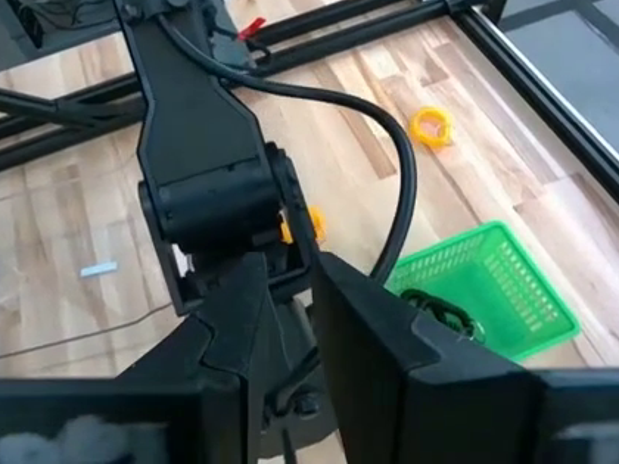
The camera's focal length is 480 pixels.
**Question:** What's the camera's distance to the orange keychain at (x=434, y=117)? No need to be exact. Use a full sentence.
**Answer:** From the lens, the orange keychain at (x=434, y=117) is about 57 centimeters away.

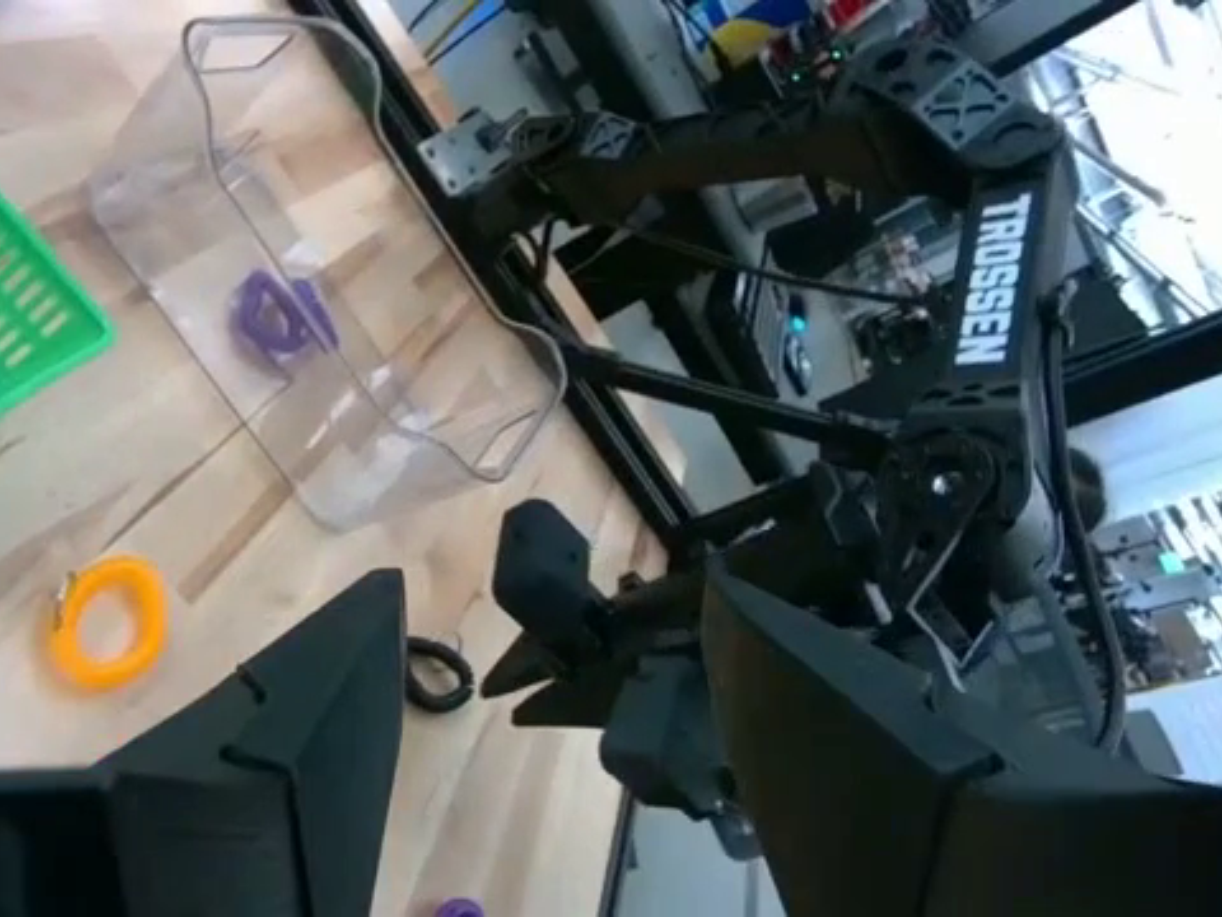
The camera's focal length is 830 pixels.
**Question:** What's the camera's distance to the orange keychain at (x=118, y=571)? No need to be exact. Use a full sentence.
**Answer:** From the lens, the orange keychain at (x=118, y=571) is about 35 centimeters away.

